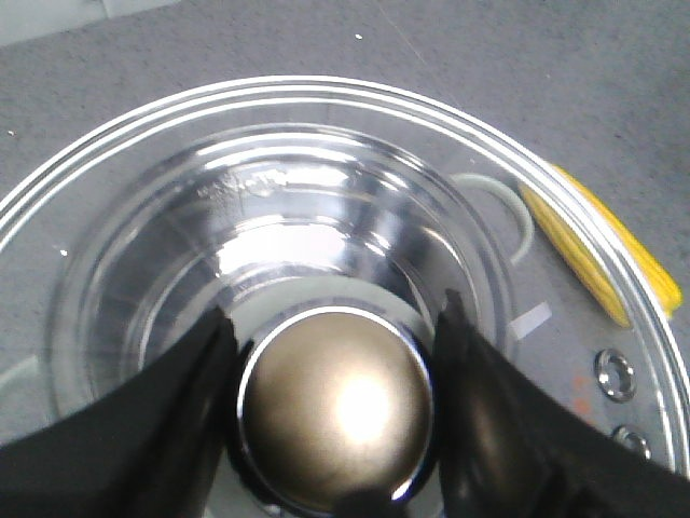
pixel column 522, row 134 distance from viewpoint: 52 cm
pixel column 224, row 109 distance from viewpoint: 19 cm
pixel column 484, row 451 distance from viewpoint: 9 cm
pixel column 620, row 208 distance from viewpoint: 49 cm
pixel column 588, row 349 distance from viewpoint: 41 cm
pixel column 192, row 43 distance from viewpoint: 56 cm
